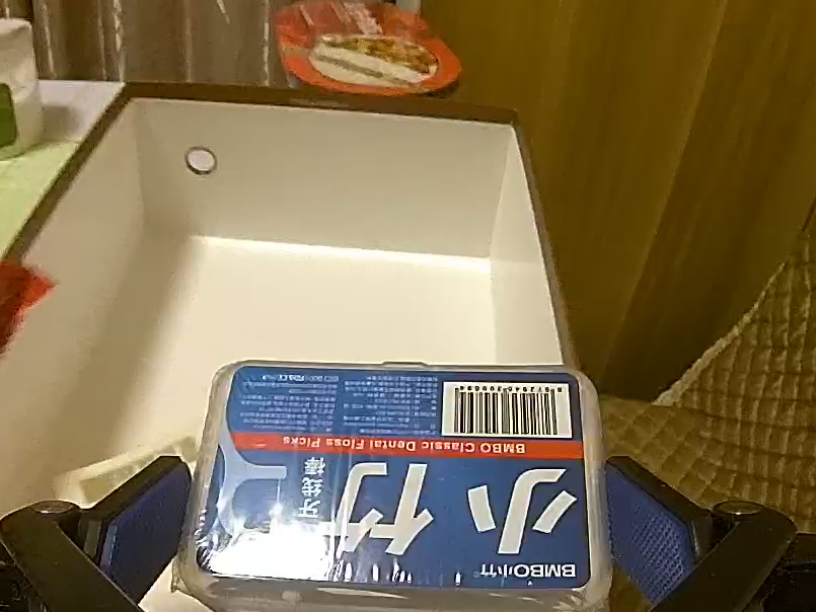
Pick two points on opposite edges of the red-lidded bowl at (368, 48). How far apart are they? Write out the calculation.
Real size ≈ 14.0 cm
Edge pixels: (276, 40), (454, 54)
Apparent size = sqrt((454 - 276)^2 + (54 - 40)^2) = 179 px
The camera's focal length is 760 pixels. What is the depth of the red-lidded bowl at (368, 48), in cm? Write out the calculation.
Depth = focal length * real size / apparent size = 760 * 14.0 / 179 = 59.4 cm
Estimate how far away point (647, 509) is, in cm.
10.8
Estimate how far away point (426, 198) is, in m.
0.486
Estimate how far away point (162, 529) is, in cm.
11.4
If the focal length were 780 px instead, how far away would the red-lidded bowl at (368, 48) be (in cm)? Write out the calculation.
Depth = focal length * real size / apparent size = 780 * 14.0 / 179 = 61.0 cm
